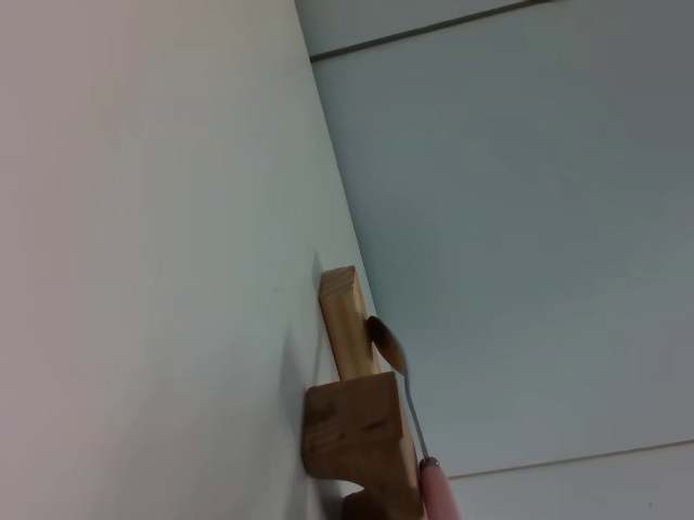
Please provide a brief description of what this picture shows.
The picture shows brown wooden pieces and a spoon-like utensil with a pink handle beside a pale, plain surface.

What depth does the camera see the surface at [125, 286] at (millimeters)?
That's 103 millimeters.

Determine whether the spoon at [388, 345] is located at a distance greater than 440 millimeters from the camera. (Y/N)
N

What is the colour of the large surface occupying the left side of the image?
White or pale grey

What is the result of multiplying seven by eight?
Seven multiplied by eight equals fifty-six.

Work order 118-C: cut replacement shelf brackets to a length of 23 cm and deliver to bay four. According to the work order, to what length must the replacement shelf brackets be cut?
23 cm

